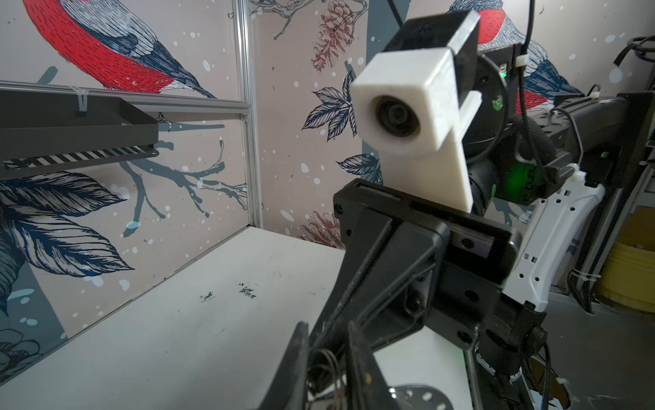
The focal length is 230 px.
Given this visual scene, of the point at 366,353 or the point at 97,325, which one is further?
the point at 97,325

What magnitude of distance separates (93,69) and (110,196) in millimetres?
239

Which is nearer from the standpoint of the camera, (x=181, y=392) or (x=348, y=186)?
(x=348, y=186)

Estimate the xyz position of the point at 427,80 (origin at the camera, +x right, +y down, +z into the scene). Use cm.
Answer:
(3.3, -3.6, 7.4)

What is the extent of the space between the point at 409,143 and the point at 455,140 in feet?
0.070

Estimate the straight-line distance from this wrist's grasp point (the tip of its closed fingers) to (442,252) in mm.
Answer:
69

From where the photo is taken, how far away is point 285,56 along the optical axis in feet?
2.346

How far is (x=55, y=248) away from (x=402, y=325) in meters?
0.640

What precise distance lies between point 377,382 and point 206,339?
51.1 centimetres

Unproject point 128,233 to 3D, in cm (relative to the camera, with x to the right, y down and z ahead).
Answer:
(-47.3, 7.5, 55.1)

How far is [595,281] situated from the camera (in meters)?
0.575

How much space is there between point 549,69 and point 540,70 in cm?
1.6

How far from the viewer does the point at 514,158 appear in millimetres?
192

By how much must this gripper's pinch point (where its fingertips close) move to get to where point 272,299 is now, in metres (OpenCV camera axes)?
(-0.130, 0.175, 0.466)

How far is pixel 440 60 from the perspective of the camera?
0.077 m

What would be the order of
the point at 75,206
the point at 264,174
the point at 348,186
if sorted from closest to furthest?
the point at 348,186 → the point at 75,206 → the point at 264,174

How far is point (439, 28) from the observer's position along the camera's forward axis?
0.287ft

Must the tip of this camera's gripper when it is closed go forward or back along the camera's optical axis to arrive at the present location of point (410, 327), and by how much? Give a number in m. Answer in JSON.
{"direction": "forward", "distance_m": 0.035}

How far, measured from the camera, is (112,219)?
519 millimetres

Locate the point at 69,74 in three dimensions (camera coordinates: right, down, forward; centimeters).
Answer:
(-47.2, -21.4, 42.2)

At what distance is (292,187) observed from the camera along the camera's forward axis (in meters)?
0.851

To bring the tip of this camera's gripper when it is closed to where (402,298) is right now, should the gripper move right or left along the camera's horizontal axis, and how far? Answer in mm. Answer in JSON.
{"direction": "right", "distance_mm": 43}

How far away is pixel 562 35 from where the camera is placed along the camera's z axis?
19.06 inches

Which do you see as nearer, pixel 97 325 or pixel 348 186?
pixel 348 186

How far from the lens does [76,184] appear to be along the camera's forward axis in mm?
456

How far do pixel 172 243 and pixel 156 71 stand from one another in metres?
0.417

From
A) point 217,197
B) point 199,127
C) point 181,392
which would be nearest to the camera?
point 181,392
